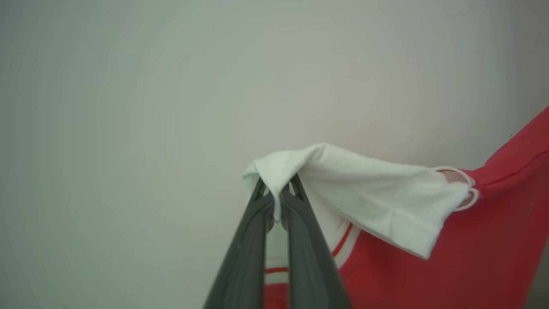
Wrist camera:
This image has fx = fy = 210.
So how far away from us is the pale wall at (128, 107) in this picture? roughly 235 mm
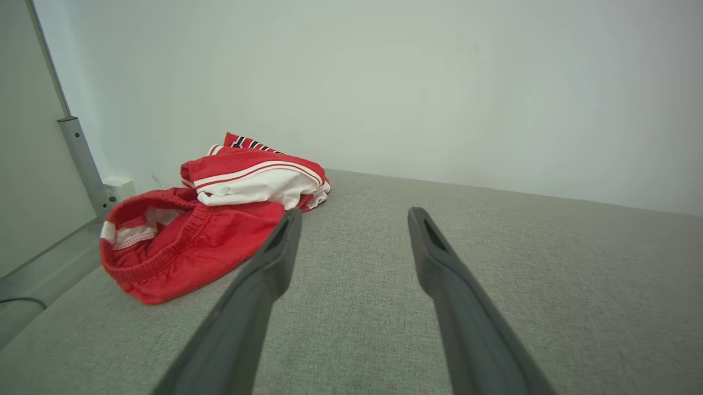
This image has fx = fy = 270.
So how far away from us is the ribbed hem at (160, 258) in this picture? roughly 226 mm
